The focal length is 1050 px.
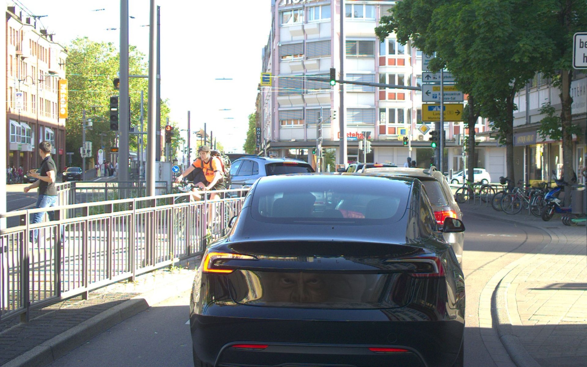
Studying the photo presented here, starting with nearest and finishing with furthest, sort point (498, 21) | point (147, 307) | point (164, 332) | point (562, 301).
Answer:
1. point (164, 332)
2. point (147, 307)
3. point (562, 301)
4. point (498, 21)

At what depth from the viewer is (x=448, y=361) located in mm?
6333

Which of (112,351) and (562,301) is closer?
(112,351)

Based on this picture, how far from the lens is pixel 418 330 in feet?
20.8

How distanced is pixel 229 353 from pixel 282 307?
44cm

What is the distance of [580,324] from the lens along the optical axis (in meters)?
9.98

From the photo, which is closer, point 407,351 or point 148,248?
point 407,351

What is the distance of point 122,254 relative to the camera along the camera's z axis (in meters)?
11.3

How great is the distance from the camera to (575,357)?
27.0 feet

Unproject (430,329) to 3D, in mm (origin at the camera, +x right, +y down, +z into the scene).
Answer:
(830, 890, 6285)

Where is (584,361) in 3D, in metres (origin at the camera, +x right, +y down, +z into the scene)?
(2.27, 1.40, 8.10)

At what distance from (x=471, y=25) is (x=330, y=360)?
23.1 m

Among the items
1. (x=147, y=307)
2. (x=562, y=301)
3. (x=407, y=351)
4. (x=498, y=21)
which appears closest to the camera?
(x=407, y=351)

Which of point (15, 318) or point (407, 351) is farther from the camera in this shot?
point (15, 318)

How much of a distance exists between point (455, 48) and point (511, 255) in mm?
17943

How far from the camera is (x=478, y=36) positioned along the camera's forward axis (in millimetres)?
28674

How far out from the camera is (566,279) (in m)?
14.0

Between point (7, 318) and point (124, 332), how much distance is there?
128 centimetres

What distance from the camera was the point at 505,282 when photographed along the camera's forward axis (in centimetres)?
1362

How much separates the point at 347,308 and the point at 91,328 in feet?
10.7

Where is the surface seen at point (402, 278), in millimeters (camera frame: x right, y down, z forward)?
(674, 594, 6364)

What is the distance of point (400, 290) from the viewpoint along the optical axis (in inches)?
248

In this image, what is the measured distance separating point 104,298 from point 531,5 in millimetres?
25271
